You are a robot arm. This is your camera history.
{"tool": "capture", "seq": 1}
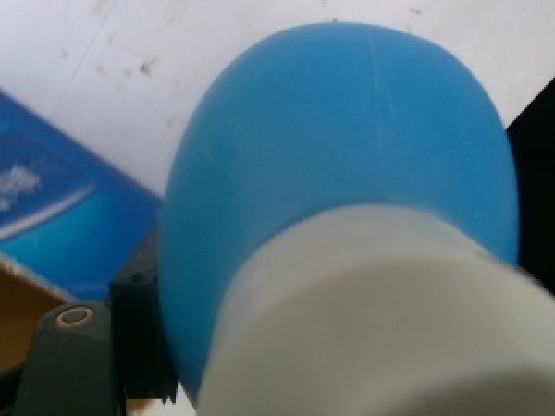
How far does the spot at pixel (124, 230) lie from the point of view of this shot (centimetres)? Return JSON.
{"value_cm": 25.2}
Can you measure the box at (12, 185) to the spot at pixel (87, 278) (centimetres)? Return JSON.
{"value_cm": 6.9}
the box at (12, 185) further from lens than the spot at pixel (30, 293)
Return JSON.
{"value": false}
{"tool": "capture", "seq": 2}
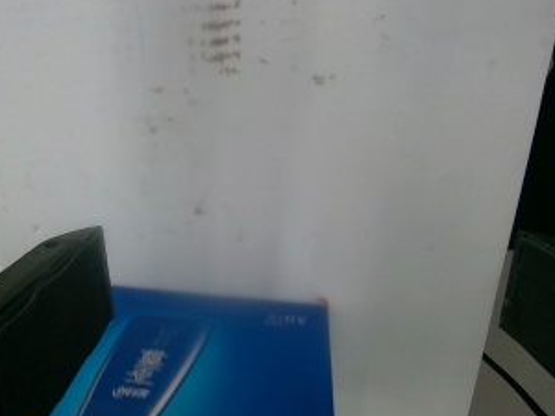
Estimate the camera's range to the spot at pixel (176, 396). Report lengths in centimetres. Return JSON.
{"value_cm": 23.9}
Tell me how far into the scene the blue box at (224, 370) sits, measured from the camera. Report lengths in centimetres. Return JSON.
{"value_cm": 26.4}
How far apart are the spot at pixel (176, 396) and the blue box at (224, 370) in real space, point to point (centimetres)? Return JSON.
{"value_cm": 3.7}
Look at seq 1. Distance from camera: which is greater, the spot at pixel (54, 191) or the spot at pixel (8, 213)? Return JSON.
{"value": "spot at pixel (54, 191)"}
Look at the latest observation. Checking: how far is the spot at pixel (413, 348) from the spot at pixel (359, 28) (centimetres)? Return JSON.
{"value_cm": 27.4}
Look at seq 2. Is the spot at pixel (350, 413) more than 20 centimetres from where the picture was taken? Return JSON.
{"value": true}
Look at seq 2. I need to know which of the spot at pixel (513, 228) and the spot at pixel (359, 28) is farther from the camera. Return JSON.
{"value": "spot at pixel (513, 228)"}
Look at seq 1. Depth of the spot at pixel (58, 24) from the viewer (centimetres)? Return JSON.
{"value_cm": 28.1}
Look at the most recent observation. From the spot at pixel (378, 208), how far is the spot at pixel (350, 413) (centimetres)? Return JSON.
{"value_cm": 21.0}
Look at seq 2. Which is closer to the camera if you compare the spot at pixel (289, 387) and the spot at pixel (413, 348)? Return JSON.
{"value": "spot at pixel (289, 387)"}
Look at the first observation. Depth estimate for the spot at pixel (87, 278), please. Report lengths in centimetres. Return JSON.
{"value_cm": 19.3}
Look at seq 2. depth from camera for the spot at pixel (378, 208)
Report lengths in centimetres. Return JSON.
{"value_cm": 32.9}
